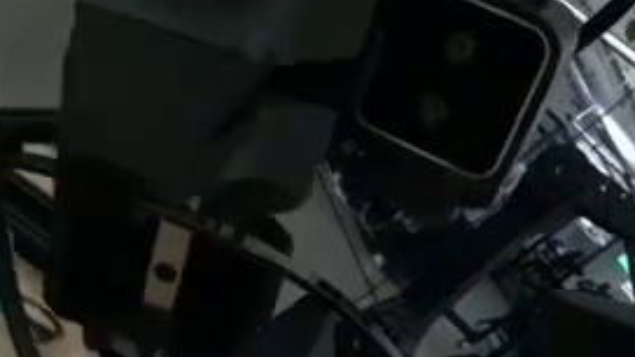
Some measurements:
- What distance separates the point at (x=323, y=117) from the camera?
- 17.9 centimeters
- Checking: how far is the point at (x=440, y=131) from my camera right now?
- 20.4 centimeters
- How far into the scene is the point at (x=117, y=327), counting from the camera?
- 21.6 centimeters
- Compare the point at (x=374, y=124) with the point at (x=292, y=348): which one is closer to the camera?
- The point at (x=292, y=348)
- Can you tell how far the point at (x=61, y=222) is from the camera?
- 20.9 centimeters
